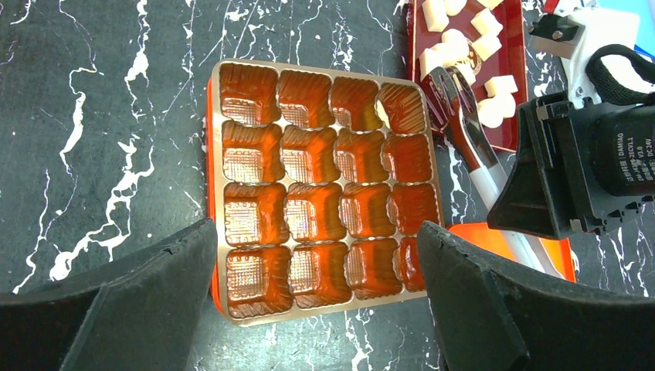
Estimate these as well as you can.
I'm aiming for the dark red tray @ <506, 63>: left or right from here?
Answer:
right
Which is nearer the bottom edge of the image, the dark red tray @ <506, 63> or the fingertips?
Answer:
the fingertips
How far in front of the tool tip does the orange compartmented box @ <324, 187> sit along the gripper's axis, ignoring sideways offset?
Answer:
around 8.4 centimeters
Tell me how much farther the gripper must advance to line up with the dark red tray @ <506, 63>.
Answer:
around 31.7 centimeters
